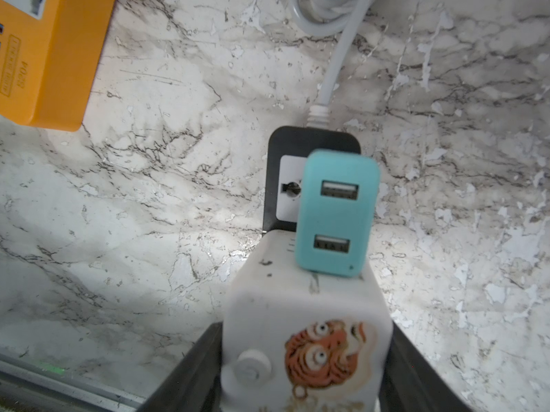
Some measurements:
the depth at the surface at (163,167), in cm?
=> 18.3
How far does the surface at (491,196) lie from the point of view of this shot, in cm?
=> 14.6
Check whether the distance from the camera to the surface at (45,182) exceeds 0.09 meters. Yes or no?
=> yes
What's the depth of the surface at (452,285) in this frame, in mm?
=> 159
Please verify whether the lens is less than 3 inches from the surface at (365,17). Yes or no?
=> no
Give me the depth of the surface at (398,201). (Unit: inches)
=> 6.2
